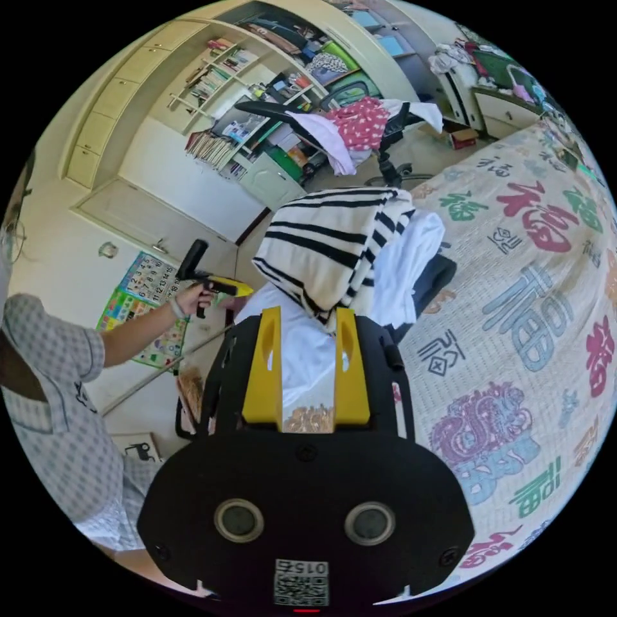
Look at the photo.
(1) I'd like to know the distance between pixel (176, 190) and pixel (291, 195).
[1] 2.13m
[2] 1.26m
Solution: [2] 1.26m
(2) How far away from the viewer does pixel (291, 195) sit?
[1] 0.95m
[2] 2.90m
[3] 1.38m
[4] 2.00m
Solution: [3] 1.38m
(3) Which one is deeper in the image, pixel (188, 198) or pixel (197, 218)?
[1] pixel (197, 218)
[2] pixel (188, 198)
Solution: [1] pixel (197, 218)
